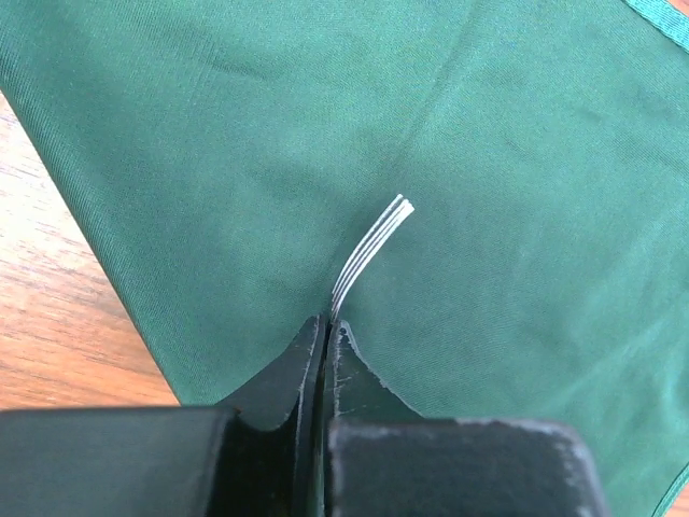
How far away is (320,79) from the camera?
0.136m

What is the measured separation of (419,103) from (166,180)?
8.9cm

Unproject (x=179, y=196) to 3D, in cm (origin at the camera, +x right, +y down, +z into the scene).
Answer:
(-5.6, -2.1, 13.7)

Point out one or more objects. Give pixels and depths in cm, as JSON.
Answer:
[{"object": "napkin", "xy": [216, 162], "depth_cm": 13.6}]

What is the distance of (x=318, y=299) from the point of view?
157 millimetres

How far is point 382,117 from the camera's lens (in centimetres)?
14.4

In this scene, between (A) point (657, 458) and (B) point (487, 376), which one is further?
(A) point (657, 458)

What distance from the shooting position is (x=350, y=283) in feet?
0.507

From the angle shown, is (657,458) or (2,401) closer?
(2,401)

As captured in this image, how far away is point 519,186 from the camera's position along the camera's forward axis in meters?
0.162

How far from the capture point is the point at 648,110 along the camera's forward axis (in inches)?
6.50

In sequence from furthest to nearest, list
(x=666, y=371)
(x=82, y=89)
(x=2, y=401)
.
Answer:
(x=666, y=371) → (x=2, y=401) → (x=82, y=89)

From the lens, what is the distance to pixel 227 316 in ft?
0.494

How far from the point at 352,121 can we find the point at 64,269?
0.107 metres

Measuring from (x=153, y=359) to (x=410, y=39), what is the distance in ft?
0.470

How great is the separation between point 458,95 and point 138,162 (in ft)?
0.359

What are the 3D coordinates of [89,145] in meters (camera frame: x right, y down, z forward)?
(-0.079, -0.035, 0.126)

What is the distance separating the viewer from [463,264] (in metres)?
0.166
